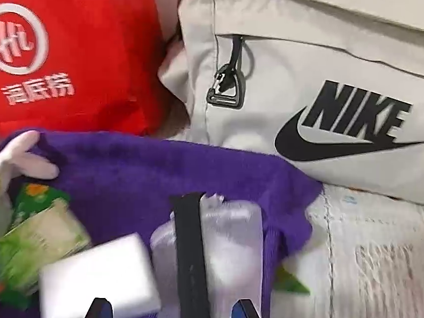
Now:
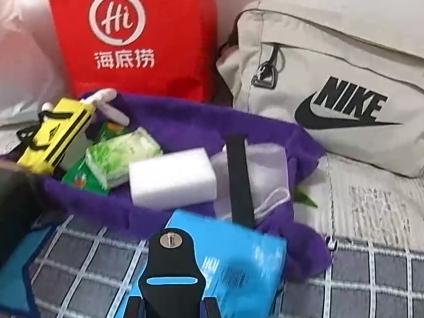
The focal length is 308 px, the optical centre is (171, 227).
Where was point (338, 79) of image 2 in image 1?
[338, 84]
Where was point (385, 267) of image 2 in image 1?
out of view
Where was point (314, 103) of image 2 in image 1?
[303, 124]
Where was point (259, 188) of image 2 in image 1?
[221, 284]
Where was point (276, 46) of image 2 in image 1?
[237, 39]
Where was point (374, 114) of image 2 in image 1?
[392, 132]
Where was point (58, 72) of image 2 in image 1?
out of view
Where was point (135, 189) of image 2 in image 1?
[47, 316]
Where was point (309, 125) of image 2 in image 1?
[297, 156]
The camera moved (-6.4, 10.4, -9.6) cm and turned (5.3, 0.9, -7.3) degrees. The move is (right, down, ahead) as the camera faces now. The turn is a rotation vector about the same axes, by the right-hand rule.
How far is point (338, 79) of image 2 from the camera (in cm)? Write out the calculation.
Match in image 1: (338, 84)
Lens distortion: too large to triangulate
Estimated depth ≈ 30.2 cm
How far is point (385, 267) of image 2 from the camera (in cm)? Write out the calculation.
Match in image 1: out of view, so can't triangulate
Estimated depth ≈ 22.9 cm
